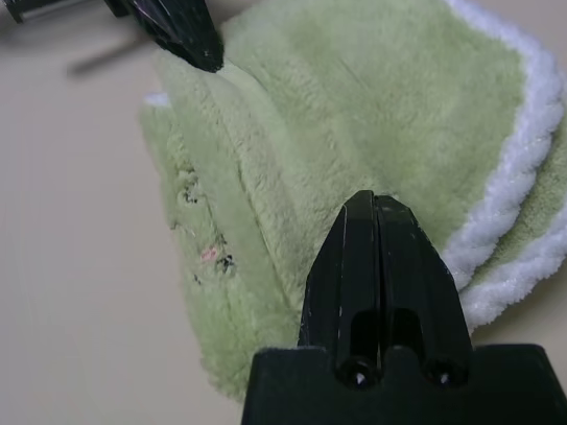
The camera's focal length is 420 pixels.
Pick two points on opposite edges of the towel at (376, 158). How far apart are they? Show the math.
Real size: about 12.1 cm
Opposite edges: (182, 266), (555, 60)
Apparent size = sqrt((555 - 182)^2 + (266 - 60)^2) = 426 px
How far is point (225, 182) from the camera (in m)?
0.125
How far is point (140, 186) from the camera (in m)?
0.168
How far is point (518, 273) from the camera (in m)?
0.112
